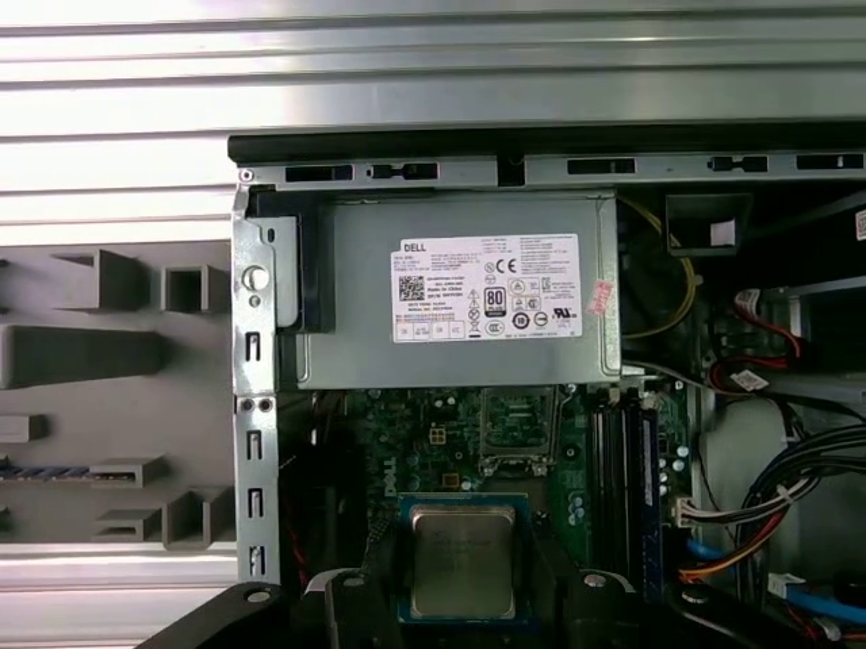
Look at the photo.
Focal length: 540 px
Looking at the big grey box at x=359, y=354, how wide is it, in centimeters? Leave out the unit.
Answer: 7.8
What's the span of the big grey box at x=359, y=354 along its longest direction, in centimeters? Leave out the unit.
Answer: 11.5
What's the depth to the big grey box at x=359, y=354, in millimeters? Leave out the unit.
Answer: 220
